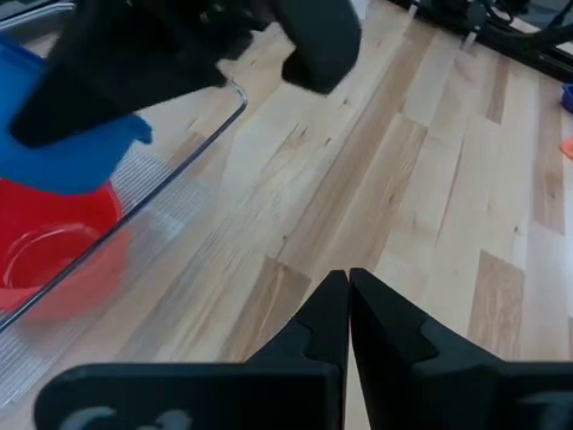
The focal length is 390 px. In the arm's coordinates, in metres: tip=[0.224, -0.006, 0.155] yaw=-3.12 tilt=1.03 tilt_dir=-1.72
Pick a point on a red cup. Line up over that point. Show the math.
Red cup: pixel (28, 244)
Going straight down, the gripper lands at: (254, 412)
Error right in the image ≈ -0.162 m
Error up in the image ≈ 0.091 m
Image right, in the arm's axes = (cos(yaw), sin(yaw)) = (cos(-3.12), sin(-3.12)) = (-1.000, -0.022)
Image up, in the arm's axes = (-sin(yaw), cos(yaw)) = (0.022, -1.000)
Move = error right × image right + error up × image up = -0.162 × (-1.000, -0.022) + 0.091 × (0.022, -1.000) = (0.164, -0.087) m
New position = tip + move = (0.224, -0.006) + (0.164, -0.087) = (0.388, -0.093) m
Distance to move = √(0.164² + (-0.087)²) = 0.186 m
Lined up already (within 0.02 m)? 0.186 ≥ 0.02, so no
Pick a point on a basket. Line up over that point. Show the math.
Basket: pixel (183, 157)
Going straight down, the gripper lands at: (254, 412)
Error right in the image ≈ -0.083 m
Error up in the image ≈ 0.202 m
Image right, in the arm's axes = (cos(yaw), sin(yaw)) = (cos(-3.12), sin(-3.12)) = (-1.000, -0.022)
Image up, in the arm's axes = (-sin(yaw), cos(yaw)) = (0.022, -1.000)
Move = error right × image right + error up × image up = -0.083 × (-1.000, -0.022) + 0.202 × (0.022, -1.000) = (0.087, -0.200) m
New position = tip + move = (0.224, -0.006) + (0.087, -0.200) = (0.311, -0.206) m
Distance to move = √(0.087² + (-0.200)²) = 0.218 m
Lined up already (within 0.02 m)? 0.218 ≥ 0.02, so no
